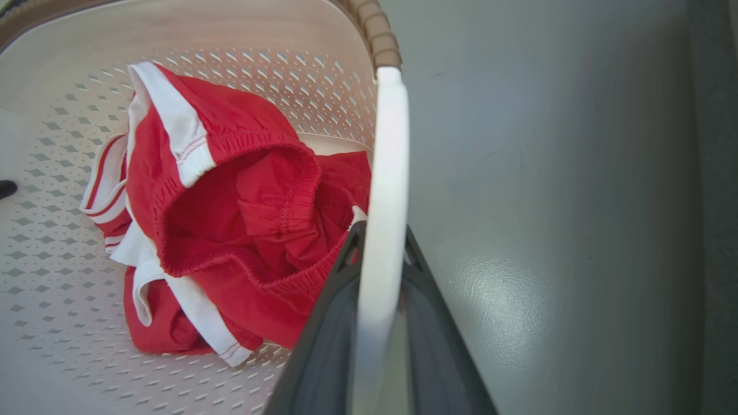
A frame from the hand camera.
How far back from the lens is the spot at pixel (x=232, y=394) (inches)? Spell it out.
seven inches
quick q: the spot at pixel (x=208, y=322) farther from cam than the spot at pixel (x=168, y=221)? Return a boolean.
true
Less than 20 inches from the camera: is that where the spot at pixel (x=64, y=53) is? Return a boolean.
true
closer to camera: the spot at pixel (x=180, y=122) or the spot at pixel (x=270, y=318)?
the spot at pixel (x=180, y=122)
